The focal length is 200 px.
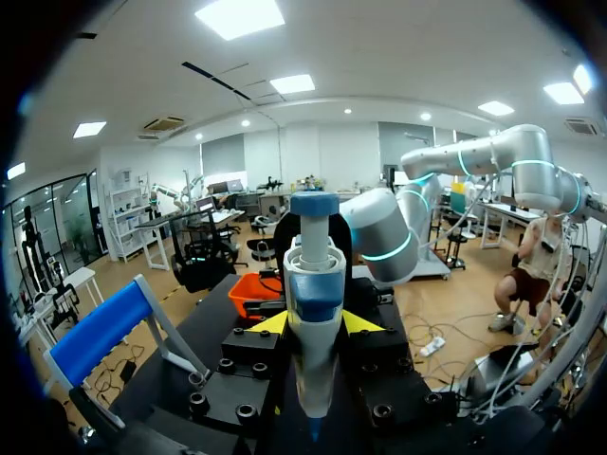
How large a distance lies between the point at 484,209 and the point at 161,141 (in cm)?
761.3

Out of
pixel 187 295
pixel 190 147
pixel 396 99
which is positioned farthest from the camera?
pixel 190 147

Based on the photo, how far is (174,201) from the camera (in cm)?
227.9

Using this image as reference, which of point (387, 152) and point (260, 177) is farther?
point (260, 177)

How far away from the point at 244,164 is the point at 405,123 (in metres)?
4.686

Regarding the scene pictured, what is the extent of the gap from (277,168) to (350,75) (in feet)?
11.316

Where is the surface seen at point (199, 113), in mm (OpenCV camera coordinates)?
(-2191, -2396, 2905)

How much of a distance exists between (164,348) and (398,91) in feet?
13.382

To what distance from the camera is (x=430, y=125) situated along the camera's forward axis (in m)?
4.194

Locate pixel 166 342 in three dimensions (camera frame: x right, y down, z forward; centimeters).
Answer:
(-44.4, 32.2, 42.7)

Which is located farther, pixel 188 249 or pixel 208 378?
pixel 188 249

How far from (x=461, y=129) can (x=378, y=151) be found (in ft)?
8.705

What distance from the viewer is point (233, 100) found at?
8.935ft

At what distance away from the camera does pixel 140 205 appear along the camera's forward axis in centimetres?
337.8

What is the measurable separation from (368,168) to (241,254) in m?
3.791

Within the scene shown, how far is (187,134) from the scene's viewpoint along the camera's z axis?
11.966 ft

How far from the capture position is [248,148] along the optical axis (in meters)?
5.172

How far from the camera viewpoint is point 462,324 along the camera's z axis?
4.106 ft

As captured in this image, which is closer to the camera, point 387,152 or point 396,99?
point 396,99

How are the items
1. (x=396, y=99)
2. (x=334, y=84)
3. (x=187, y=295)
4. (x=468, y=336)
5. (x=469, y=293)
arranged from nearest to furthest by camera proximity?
(x=468, y=336) < (x=469, y=293) < (x=187, y=295) < (x=334, y=84) < (x=396, y=99)

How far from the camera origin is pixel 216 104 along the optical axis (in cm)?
274.1

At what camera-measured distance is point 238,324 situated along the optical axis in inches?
21.25

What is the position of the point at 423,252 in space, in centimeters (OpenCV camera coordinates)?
(137.3, 19.8, 222.7)
